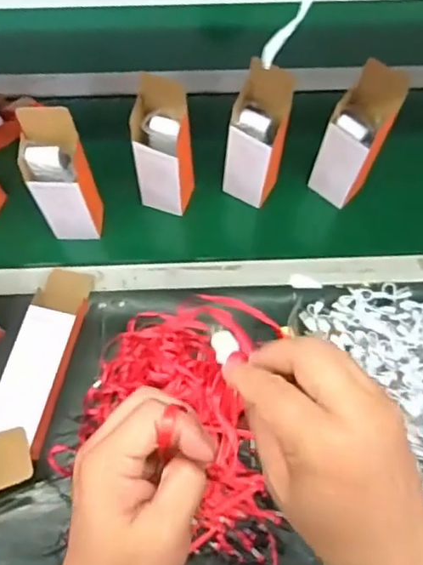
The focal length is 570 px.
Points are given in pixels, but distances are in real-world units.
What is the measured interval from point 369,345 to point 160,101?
41.5cm

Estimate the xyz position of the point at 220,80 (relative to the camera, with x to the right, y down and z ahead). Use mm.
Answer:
(13, -296, 818)

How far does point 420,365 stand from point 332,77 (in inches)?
21.55

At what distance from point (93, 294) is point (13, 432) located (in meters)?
0.203

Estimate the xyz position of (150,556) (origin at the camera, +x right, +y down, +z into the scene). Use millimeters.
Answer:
(-32, 143, 319)

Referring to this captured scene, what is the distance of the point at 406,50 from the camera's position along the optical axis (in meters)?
1.203

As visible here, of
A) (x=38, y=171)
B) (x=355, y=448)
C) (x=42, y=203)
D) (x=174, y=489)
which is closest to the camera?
(x=355, y=448)

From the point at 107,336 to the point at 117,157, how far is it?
1.084 feet

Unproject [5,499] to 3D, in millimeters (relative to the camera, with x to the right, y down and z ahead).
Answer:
(-250, 261, 729)

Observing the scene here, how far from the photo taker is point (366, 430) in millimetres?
300

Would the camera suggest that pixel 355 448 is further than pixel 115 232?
No

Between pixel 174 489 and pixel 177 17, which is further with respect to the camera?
pixel 177 17

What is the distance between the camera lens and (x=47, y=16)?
1410mm

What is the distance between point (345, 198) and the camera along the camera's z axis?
2.709ft

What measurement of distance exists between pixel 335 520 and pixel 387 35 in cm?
114.5

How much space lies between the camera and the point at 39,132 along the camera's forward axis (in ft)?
2.184

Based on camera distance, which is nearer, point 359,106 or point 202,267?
point 359,106

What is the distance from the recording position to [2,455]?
0.682 metres

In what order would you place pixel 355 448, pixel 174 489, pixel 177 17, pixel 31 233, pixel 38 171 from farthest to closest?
pixel 177 17 → pixel 31 233 → pixel 38 171 → pixel 174 489 → pixel 355 448

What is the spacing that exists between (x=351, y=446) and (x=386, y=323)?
52.1 cm

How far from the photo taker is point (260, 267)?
0.828 m

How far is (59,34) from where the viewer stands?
4.690 ft

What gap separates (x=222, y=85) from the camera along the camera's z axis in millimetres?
821
